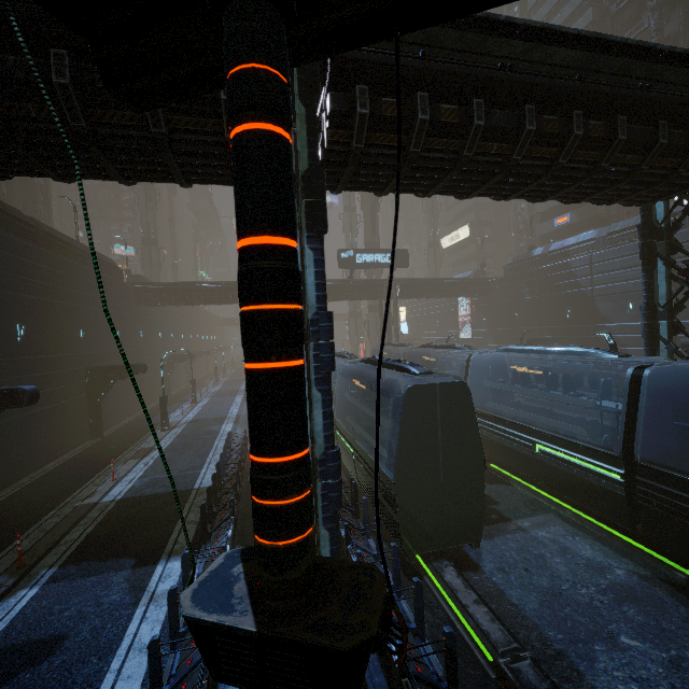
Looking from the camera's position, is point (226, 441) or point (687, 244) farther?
point (687, 244)

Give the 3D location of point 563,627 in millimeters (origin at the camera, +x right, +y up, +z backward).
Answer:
(5246, -6768, -8250)

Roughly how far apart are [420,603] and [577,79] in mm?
12074

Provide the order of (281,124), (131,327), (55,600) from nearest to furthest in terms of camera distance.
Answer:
(281,124), (55,600), (131,327)

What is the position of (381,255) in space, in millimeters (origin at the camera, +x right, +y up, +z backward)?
(3891, 9305, -36094)

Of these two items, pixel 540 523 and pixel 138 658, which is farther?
pixel 540 523

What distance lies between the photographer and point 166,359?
40.6 m

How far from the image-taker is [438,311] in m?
55.0

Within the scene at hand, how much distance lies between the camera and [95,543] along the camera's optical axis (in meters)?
10.9

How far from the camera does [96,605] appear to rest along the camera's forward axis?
8281 millimetres

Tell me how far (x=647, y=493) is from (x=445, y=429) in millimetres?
5740

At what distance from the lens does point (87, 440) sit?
23125 millimetres

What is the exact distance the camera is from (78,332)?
905 inches

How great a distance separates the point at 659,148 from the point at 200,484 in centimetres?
1921

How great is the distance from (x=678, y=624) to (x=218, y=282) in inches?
1416

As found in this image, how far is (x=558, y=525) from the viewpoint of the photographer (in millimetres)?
12391

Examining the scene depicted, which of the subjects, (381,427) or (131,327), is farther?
(131,327)

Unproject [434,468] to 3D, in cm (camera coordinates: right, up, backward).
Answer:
(249, -345, -955)

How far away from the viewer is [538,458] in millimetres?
13258

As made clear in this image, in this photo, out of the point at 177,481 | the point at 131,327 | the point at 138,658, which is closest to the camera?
the point at 138,658

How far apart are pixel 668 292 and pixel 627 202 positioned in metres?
4.00

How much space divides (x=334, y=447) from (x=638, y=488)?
889 cm

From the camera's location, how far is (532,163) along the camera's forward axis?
8750mm
